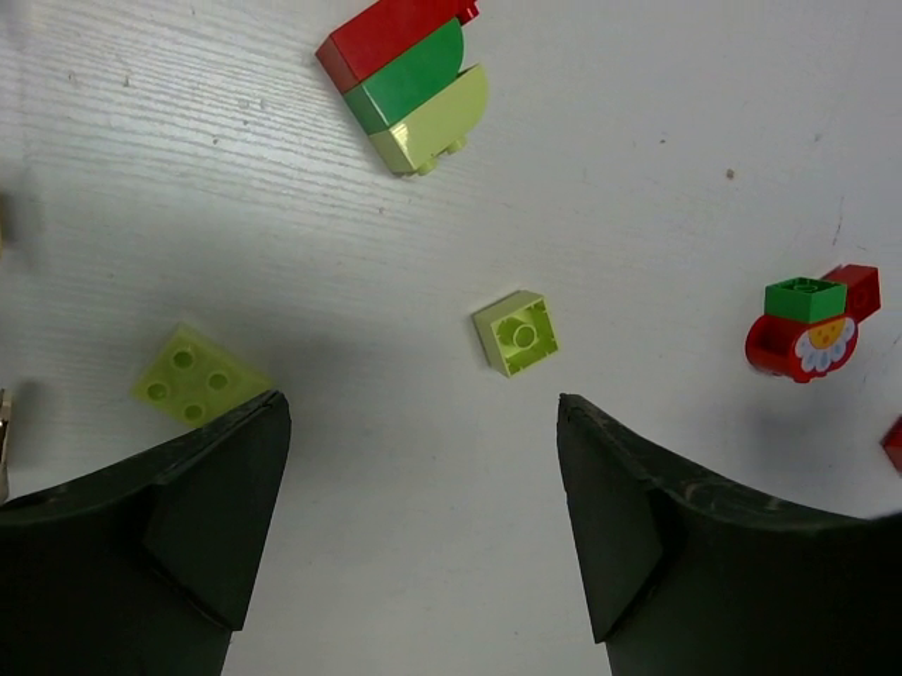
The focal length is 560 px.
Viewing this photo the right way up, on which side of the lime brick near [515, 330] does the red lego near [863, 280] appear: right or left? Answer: right
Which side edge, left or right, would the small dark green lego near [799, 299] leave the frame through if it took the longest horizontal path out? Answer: left
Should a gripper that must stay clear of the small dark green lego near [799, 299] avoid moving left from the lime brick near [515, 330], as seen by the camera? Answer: no
